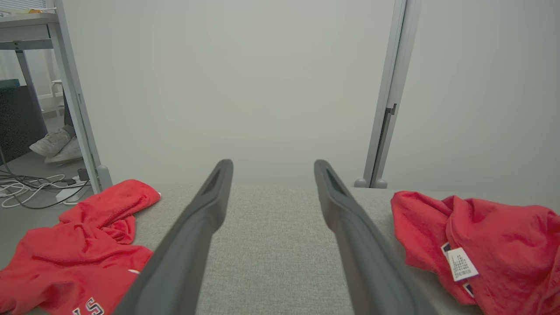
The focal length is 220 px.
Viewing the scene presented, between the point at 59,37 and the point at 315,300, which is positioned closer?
the point at 315,300

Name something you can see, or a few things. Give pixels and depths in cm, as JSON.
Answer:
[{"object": "floor", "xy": [43, 219], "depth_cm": 87.6}]

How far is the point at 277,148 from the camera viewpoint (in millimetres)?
726

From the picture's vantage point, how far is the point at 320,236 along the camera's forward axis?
30.5cm

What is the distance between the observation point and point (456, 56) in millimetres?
586

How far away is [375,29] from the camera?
0.581 m

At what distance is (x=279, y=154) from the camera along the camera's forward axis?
2.398 ft

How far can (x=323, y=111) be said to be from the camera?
671 millimetres

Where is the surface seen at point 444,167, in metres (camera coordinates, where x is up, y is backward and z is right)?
(-0.058, -0.709, 0.558)

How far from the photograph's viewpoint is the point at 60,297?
0.196m

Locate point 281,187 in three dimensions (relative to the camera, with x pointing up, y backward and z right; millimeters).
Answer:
(-78, -463, 6)

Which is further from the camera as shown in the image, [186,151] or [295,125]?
[186,151]

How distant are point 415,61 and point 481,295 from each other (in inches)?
23.70

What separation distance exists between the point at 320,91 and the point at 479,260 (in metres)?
0.541

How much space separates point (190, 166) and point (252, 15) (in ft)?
1.745

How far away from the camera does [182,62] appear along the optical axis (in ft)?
2.114

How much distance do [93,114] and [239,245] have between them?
774 mm

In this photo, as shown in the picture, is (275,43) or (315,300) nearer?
(315,300)
